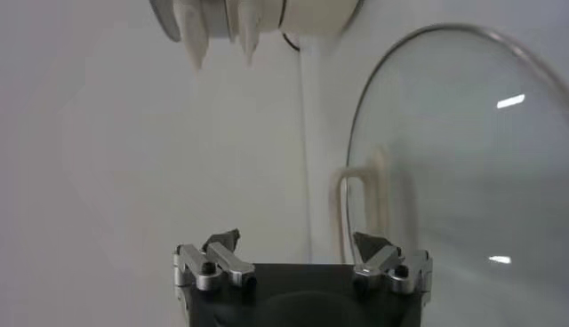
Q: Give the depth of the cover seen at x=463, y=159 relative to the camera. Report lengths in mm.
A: The cover seen at x=463, y=159 sits about 198 mm away.
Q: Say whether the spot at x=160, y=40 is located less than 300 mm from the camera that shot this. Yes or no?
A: no
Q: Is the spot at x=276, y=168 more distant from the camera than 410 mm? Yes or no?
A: yes
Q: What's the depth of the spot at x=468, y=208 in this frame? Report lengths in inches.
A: It's 7.7 in away.
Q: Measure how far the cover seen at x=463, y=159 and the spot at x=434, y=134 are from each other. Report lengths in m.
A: Roughly 0.035 m.
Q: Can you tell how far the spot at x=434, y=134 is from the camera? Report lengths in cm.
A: Roughly 22.6 cm.
